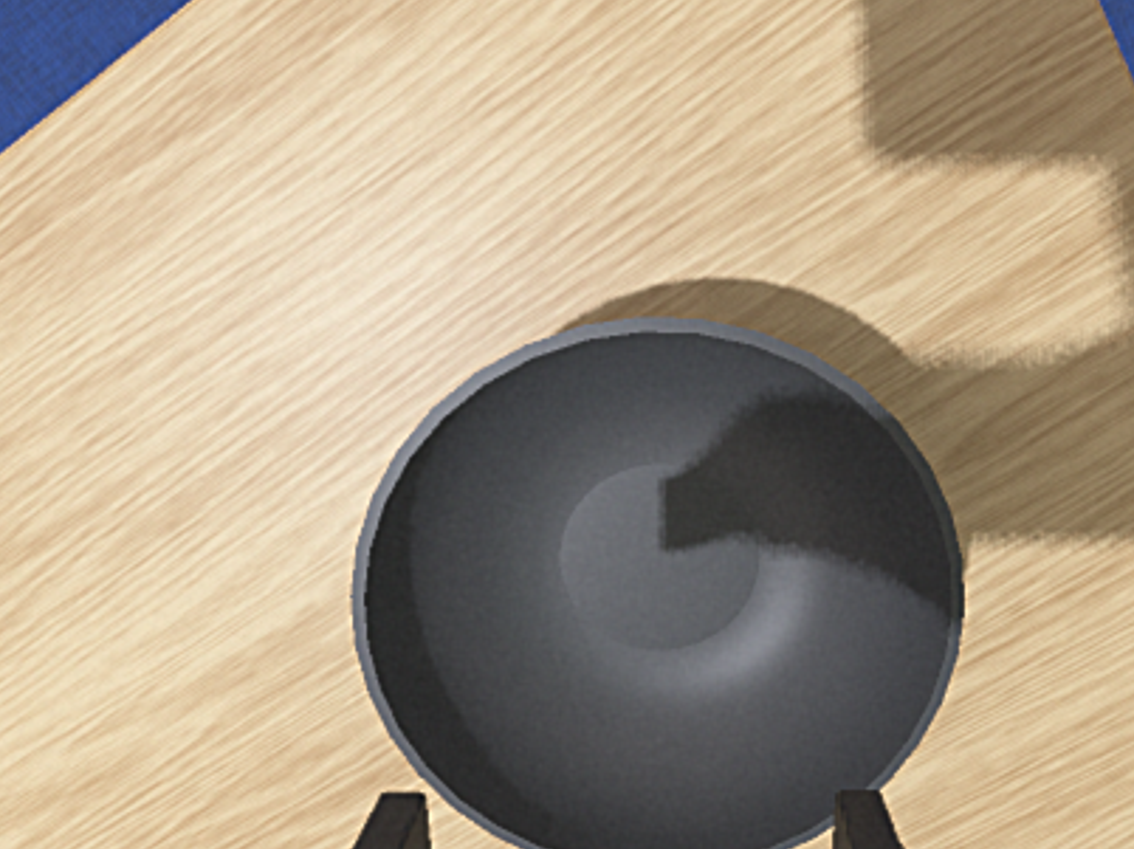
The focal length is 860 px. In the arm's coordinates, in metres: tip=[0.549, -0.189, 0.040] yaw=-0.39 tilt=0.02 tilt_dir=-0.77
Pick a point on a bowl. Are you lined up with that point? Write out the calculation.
Bowl: at (658, 596)
Spot straight below the gripper: (643, 546)
Error right in the image ≈ 0.004 m
Error up in the image ≈ -0.016 m
Image right, in the arm's axes = (cos(yaw), sin(yaw)) = (cos(-0.39), sin(-0.39)) = (0.925, -0.380)
Image up, in the arm's axes = (-sin(yaw), cos(yaw)) = (0.380, 0.925)
Move = error right × image right + error up × image up = 0.004 × (0.925, -0.380) + (-0.016) × (0.380, 0.925) = (-0.002, -0.016) m
New position = tip + move = (0.549, -0.189) + (-0.002, -0.016) = (0.547, -0.205) m
Length of the move = √((-0.002)² + (-0.016)²) = 0.016 m
Lined up (within 0.02 m)? 0.016 < 0.02, so yes
